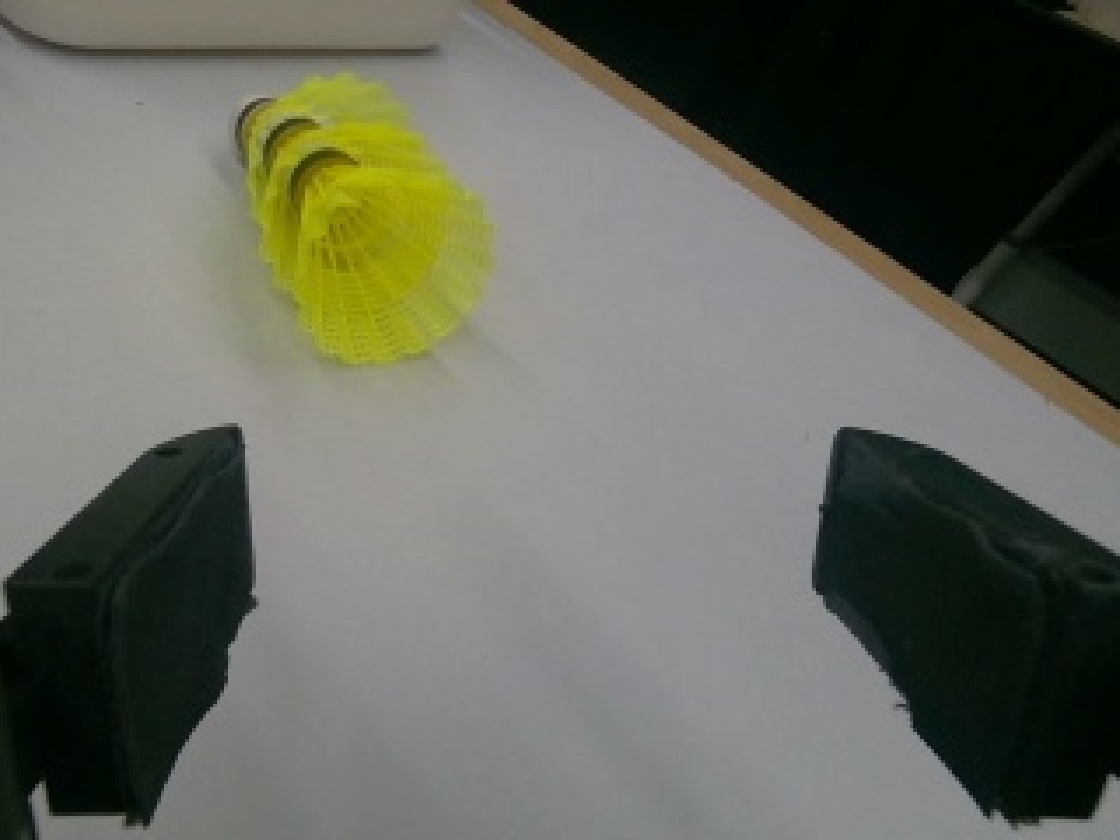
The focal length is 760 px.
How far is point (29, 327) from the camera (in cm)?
21.3
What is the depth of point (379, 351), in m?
0.244
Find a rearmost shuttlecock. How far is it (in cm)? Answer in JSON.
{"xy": [379, 232], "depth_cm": 24.6}
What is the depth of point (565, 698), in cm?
18.2
